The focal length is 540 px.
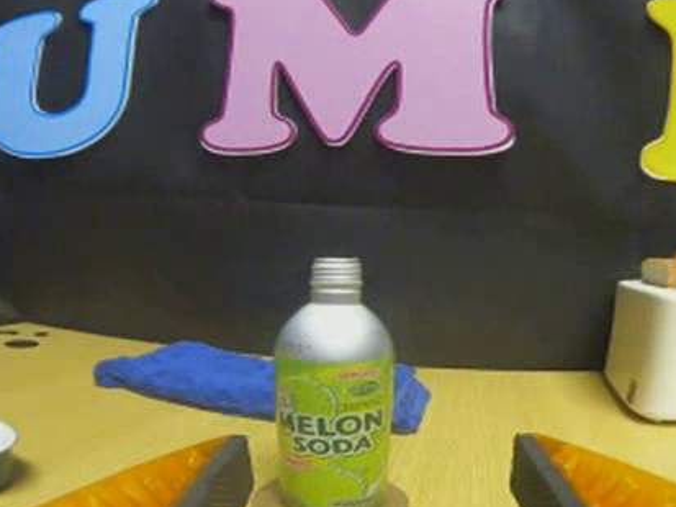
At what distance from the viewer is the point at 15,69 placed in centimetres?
64.4

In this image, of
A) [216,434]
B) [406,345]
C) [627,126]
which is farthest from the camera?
[406,345]

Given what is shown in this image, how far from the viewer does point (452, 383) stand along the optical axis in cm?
61.8

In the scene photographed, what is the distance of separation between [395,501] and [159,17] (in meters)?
0.711

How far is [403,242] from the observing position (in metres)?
0.640

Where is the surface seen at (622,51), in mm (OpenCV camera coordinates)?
(345, -286, 527)

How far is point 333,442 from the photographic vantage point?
0.279m

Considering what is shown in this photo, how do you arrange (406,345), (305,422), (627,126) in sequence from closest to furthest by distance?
1. (305,422)
2. (627,126)
3. (406,345)

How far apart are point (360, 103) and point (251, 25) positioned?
0.634ft

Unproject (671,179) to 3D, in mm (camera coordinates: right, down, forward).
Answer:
(408, -106, 540)

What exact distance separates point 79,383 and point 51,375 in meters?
0.050

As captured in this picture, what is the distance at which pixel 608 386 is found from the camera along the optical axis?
0.585 metres

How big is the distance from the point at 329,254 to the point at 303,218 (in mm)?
61

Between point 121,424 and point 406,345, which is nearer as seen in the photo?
point 121,424

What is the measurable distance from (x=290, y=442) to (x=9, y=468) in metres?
0.204

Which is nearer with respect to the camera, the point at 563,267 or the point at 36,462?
the point at 36,462

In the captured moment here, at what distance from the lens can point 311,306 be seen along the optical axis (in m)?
0.291

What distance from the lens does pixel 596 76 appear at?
1.779 feet

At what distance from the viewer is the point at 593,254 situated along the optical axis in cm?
59.4

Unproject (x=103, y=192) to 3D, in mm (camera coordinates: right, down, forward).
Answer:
(-338, -99, 692)

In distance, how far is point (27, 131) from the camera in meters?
0.665

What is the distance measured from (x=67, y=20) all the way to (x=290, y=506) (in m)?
0.774
